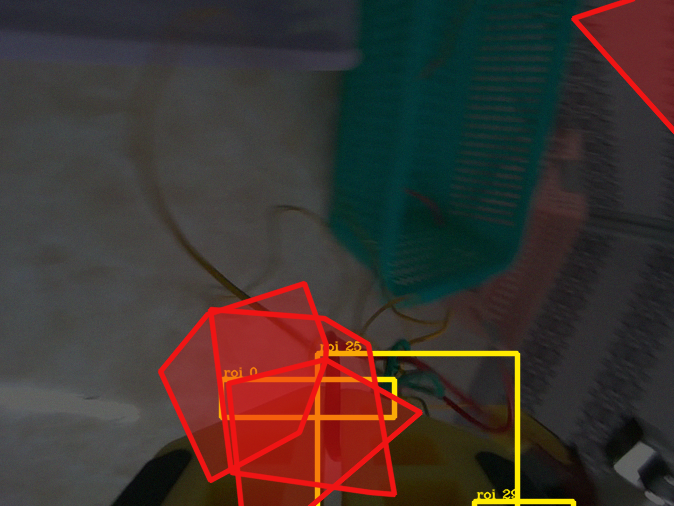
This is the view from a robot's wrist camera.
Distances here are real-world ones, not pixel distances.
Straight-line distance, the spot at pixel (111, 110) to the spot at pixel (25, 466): 24.6 cm.
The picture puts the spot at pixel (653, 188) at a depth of 69.3 cm.
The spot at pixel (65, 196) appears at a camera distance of 25.2 cm.
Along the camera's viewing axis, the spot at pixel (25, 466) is 28.0 cm out.
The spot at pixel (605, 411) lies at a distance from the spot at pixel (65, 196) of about 85.3 cm.
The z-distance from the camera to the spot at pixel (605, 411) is 71.8 cm.
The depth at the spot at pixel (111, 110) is 25.5 cm.
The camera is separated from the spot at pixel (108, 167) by 26.4 cm.
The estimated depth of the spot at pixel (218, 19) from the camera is 28.1 cm.
